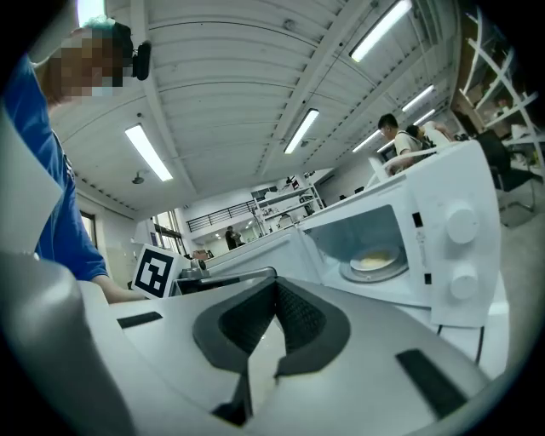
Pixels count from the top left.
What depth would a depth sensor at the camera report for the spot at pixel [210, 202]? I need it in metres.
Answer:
4.54
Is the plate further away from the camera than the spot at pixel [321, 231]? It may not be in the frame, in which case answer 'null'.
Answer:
no
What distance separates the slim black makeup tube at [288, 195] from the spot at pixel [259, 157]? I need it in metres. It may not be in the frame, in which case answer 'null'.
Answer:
null
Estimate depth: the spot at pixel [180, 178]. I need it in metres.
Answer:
2.45
